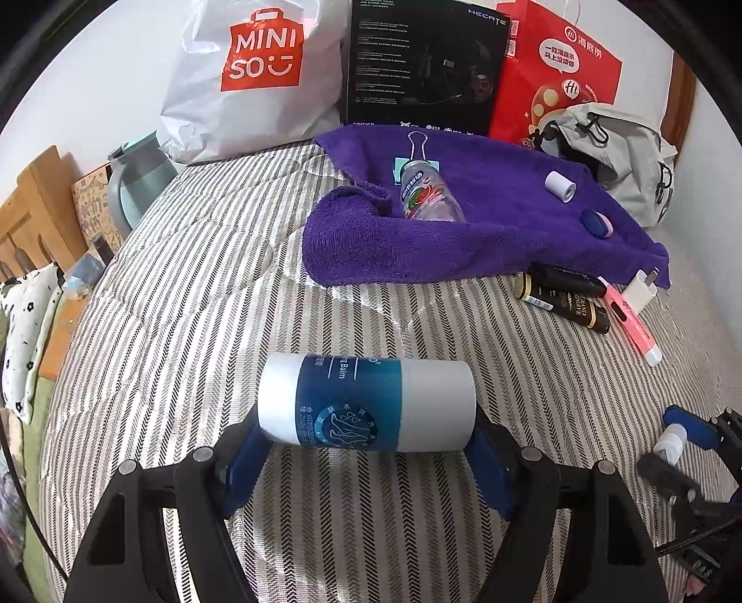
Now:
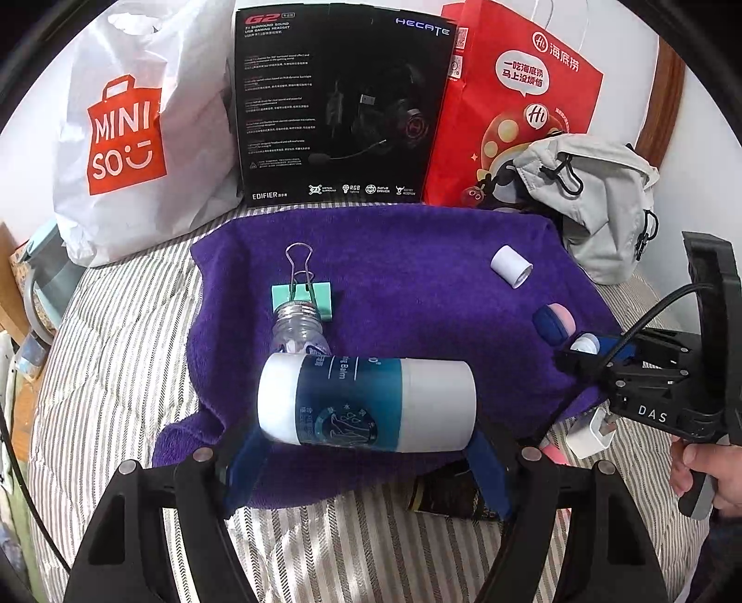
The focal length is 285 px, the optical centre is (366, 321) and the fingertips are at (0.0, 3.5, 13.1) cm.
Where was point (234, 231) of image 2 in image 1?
[356, 130]
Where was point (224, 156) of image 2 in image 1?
[336, 88]
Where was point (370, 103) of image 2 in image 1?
[450, 66]
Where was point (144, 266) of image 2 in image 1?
[255, 161]
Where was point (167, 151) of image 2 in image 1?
[302, 68]
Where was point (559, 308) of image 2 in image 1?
[600, 214]
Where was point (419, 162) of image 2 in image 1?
[485, 116]
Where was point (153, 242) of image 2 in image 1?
[263, 145]
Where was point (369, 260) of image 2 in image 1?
[452, 171]
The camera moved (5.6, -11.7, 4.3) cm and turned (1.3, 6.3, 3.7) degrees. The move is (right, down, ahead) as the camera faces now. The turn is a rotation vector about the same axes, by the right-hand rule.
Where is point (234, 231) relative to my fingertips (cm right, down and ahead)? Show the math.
Match in image 1: (356, 130)
Lens distortion: too large to triangulate
Depth by eye ≈ 20.5 cm
Right of the camera ≈ -10.7 cm
Down from the camera ≈ -7.3 cm
From the fingertips = (right, down, depth) - fingertips = (-10.7, -7.3, 20.5) - (0.0, 3.5, 13.1) = (-10.7, -10.8, 7.4) cm
If I closed now, would that point be between the fingertips? no
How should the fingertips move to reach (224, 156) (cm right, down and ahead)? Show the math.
Match in image 1: (336, 88)
Lens distortion: too large to triangulate
Depth by eye ≈ 22.3 cm
Right of the camera ≈ -14.2 cm
Down from the camera ≈ -16.5 cm
From the fingertips = (right, down, depth) - fingertips = (-14.2, -16.5, 22.3) - (0.0, 3.5, 13.1) = (-14.2, -20.0, 9.2) cm
If I closed now, would that point be between the fingertips? no
